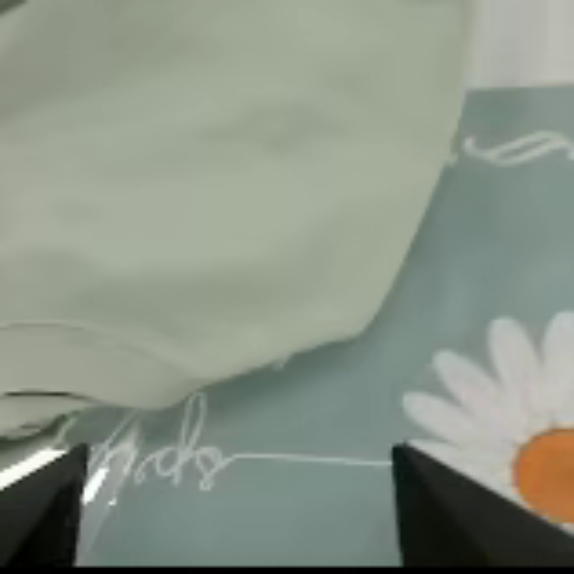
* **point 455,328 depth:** 29 cm
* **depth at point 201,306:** 30 cm
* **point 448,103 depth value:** 26 cm
